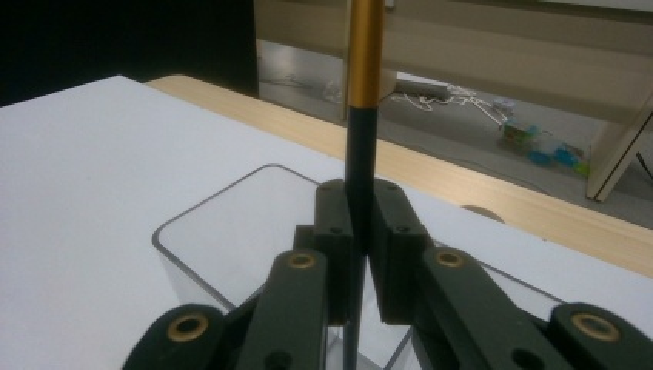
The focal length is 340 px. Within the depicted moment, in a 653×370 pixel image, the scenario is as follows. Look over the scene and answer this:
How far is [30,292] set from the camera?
20.9cm

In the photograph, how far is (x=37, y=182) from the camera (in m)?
0.295

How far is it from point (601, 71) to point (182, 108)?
4.337 ft

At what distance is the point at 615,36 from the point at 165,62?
1362mm

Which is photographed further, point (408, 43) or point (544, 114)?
point (544, 114)

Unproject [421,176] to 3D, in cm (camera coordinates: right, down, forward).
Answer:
(9.9, -0.8, 34.8)

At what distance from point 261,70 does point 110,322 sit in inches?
88.76

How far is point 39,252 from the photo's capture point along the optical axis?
23.5 centimetres

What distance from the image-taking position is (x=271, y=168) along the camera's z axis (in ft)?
0.481

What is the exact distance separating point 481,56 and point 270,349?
4.702 feet

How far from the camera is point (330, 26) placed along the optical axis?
4.873ft

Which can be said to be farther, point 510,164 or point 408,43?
point 510,164

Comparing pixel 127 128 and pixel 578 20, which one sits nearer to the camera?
pixel 127 128

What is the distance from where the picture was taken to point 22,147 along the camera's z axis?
1.113 ft

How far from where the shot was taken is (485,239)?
0.256 metres

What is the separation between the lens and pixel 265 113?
45.4 centimetres

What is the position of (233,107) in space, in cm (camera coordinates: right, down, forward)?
(-13.0, -10.8, 46.8)

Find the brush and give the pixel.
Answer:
(362, 70)
